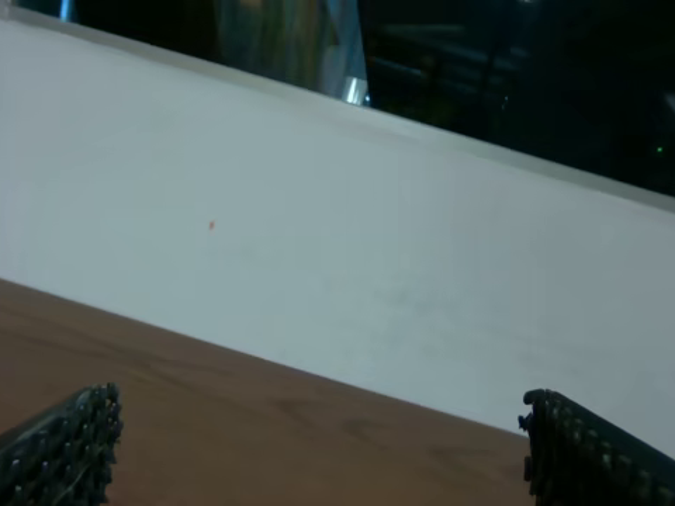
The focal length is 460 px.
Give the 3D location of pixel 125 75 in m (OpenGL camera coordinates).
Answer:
(-0.283, 0.238, -0.604)

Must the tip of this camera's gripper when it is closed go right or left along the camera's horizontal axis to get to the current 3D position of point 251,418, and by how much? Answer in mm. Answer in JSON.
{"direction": "left", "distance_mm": 96}

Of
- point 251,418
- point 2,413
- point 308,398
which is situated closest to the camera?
point 2,413

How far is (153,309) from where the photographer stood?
2.164 feet

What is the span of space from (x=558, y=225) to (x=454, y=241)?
5.41 inches

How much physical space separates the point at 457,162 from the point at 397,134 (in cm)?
8.7

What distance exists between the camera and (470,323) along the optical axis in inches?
25.07

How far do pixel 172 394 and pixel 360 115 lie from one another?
0.410 meters

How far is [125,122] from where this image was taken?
2.017ft

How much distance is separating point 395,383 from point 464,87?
426mm

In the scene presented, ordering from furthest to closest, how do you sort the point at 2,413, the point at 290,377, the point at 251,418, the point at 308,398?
the point at 290,377 → the point at 308,398 → the point at 251,418 → the point at 2,413

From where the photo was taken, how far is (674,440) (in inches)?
25.79

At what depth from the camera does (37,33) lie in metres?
0.599

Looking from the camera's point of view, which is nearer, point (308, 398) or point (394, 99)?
point (308, 398)

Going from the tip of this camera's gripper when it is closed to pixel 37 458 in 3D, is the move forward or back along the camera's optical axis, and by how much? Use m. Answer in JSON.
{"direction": "back", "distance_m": 0.026}

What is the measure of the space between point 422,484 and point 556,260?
33.7 cm

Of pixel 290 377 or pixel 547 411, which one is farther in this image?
pixel 290 377

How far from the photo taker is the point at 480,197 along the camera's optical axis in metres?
0.604

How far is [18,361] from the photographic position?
0.488m

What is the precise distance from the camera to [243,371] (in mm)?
609

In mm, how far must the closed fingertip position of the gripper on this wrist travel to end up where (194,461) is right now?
391

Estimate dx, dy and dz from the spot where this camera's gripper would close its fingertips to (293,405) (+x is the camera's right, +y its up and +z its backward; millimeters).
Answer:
(-53, -155, -469)

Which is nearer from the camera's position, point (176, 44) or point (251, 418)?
point (251, 418)

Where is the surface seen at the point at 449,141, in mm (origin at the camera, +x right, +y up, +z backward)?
(145, 145, -595)

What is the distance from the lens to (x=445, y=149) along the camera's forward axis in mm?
596

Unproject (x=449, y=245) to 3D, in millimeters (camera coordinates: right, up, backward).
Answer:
(151, 10, -618)

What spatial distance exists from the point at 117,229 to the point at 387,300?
1.290 ft
